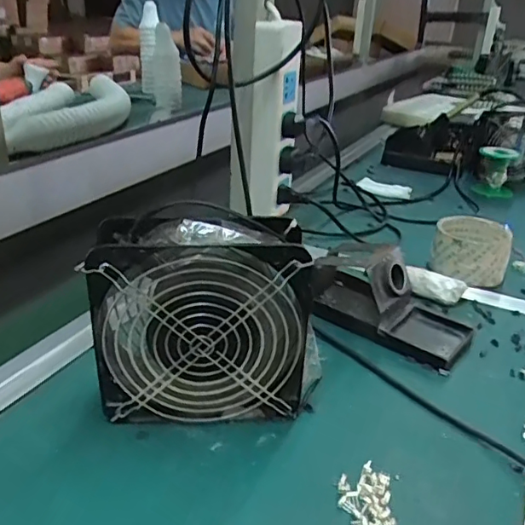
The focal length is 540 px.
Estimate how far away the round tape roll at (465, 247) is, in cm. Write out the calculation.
Opposite edges: (432, 242), (509, 259)
Actual size ~ 9.3 cm
Size in the image = sqrt((509 - 432)**2 + (259 - 242)**2) = 79 px
Depth = focal length * actual size / size in the image = 540 * 9.3 / 79 = 63.6 cm
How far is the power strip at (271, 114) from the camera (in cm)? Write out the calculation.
Opposite edges: (279, 19), (270, 215)
Actual size ~ 22.3 cm
Size in the image = sqrt((279 - 270)**2 + (215 - 19)**2) = 196 px
Depth = focal length * actual size / size in the image = 540 * 22.3 / 196 = 61.4 cm
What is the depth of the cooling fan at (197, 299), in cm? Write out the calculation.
Opposite edges: (75, 269), (311, 269)
Actual size ~ 17.5 cm
Size in the image = 311 - 75 = 236 px
Depth = focal length * actual size / size in the image = 540 * 17.5 / 236 = 40.0 cm
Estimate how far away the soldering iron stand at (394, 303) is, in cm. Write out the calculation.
Opposite edges: (317, 271), (471, 341)
Actual size ~ 16.6 cm
Size in the image = sqrt((471 - 317)**2 + (341 - 271)**2) = 169 px
Depth = focal length * actual size / size in the image = 540 * 16.6 / 169 = 53.0 cm
